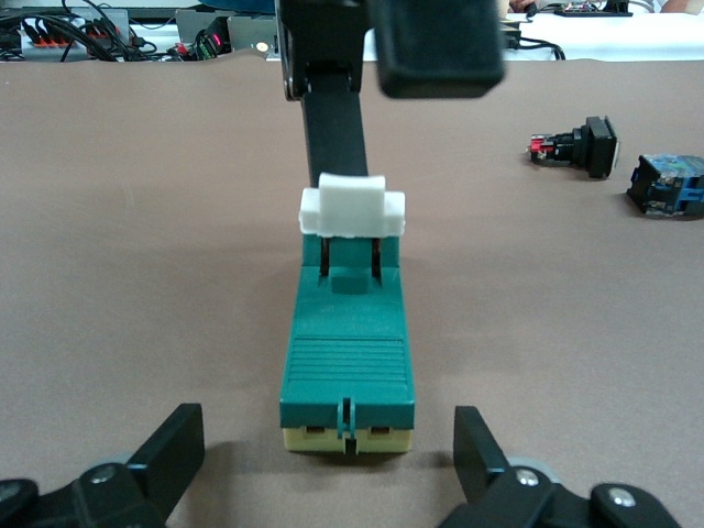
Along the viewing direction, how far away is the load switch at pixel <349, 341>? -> Around 15 cm.
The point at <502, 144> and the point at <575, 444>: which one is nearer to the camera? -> The point at <575, 444>.
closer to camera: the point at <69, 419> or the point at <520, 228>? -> The point at <69, 419>.
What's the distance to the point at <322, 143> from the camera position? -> Around 18 cm.
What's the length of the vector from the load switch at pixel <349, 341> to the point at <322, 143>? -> Around 9 cm.
